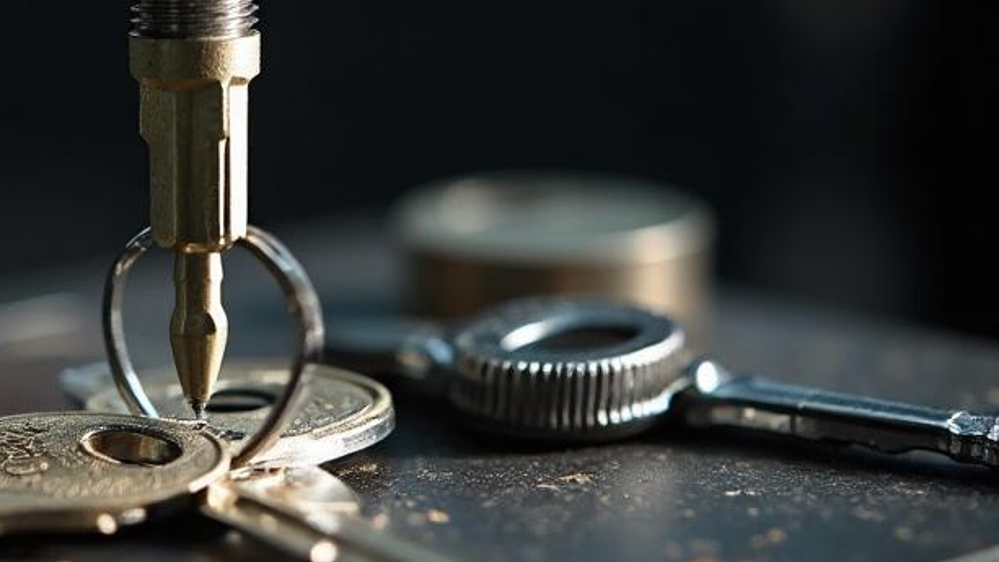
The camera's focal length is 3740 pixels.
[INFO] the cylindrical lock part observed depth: 17 inches
